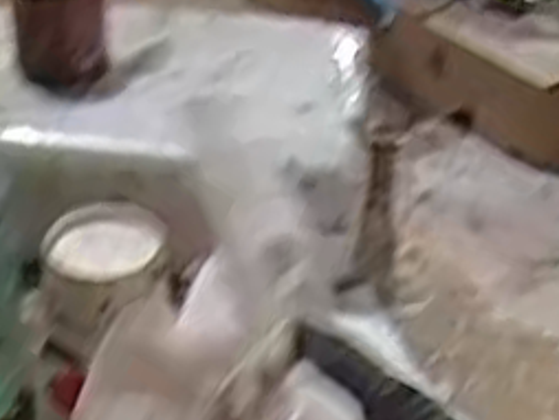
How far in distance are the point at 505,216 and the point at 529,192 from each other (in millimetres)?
31

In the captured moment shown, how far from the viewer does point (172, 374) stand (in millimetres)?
548

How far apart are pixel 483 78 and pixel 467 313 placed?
0.727ft

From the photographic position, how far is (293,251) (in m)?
0.596

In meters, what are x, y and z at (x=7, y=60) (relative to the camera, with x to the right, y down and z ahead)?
(-0.180, -0.099, 0.917)

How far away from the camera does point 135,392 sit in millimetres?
546

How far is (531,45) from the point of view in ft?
3.352

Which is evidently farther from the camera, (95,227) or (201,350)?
(95,227)

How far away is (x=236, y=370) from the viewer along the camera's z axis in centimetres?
55.7

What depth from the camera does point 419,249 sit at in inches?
36.28

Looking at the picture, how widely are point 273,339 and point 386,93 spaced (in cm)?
52.7

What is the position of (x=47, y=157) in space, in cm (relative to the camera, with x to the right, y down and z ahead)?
(-14.3, -3.3, 85.0)

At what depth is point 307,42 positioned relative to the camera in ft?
3.345

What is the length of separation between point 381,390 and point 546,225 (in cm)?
39.9

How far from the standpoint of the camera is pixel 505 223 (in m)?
0.948

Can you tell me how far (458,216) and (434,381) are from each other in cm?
16.4

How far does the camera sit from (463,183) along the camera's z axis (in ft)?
3.322

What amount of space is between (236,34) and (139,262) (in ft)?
1.027

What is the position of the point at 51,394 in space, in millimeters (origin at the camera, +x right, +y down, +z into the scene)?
(-127, 103, 765)
